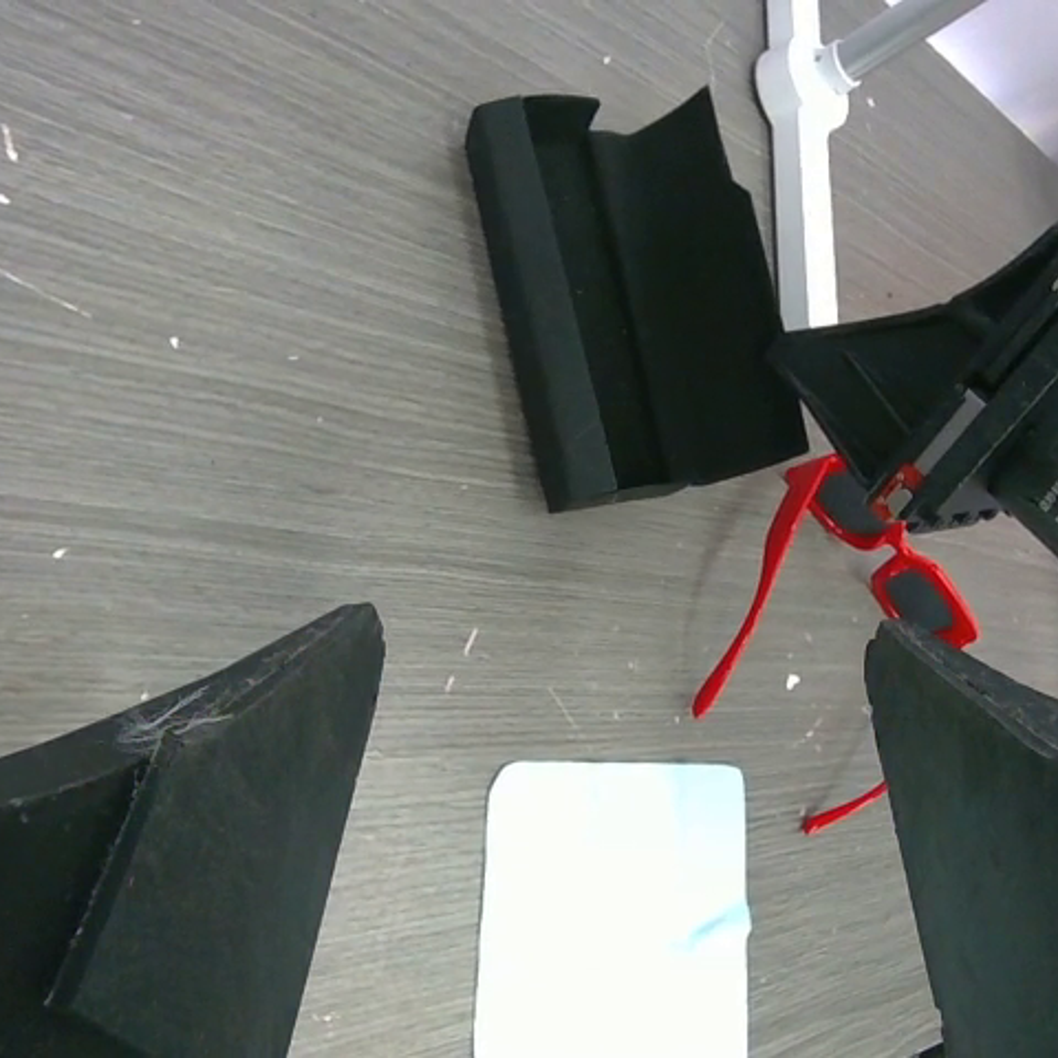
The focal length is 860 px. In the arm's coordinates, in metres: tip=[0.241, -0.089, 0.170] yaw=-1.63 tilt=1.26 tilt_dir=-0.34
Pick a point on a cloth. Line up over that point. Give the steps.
Cloth: at (613, 935)
Spot straight below the gripper: (285, 693)
Offset right in the image ≈ 0.137 m
Offset up in the image ≈ -0.084 m
Image right, in the arm's axes = (cos(yaw), sin(yaw)) = (cos(-1.63), sin(-1.63)) = (-0.059, -0.998)
Image up, in the arm's axes = (-sin(yaw), cos(yaw)) = (0.998, -0.059)
Move = offset right · image right + offset up · image up = 0.137 · (-0.059, -0.998) + (-0.084) · (0.998, -0.059) = (-0.092, -0.132) m
Goal = tip + move = (0.241, -0.089) + (-0.092, -0.132) = (0.149, -0.221) m
Length of the move = √((-0.092)² + (-0.132)²) = 0.161 m
Lined up already (within 0.02 m)? 0.161 ≥ 0.02, so no
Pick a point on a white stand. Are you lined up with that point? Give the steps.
White stand: at (807, 76)
Spot straight below the gripper: (285, 693)
Offset right in the image ≈ 0.237 m
Offset up in the image ≈ 0.359 m
Image right, in the arm's axes = (cos(yaw), sin(yaw)) = (cos(-1.63), sin(-1.63)) = (-0.059, -0.998)
Image up, in the arm's axes = (-sin(yaw), cos(yaw)) = (0.998, -0.059)
Move = offset right · image right + offset up · image up = 0.237 · (-0.059, -0.998) + 0.359 · (0.998, -0.059) = (0.344, -0.258) m
Goal = tip + move = (0.241, -0.089) + (0.344, -0.258) = (0.585, -0.347) m
Length of the move = √(0.344² + (-0.258)²) = 0.430 m
Lined up (within 0.02 m)? 0.430 ≥ 0.02, so no
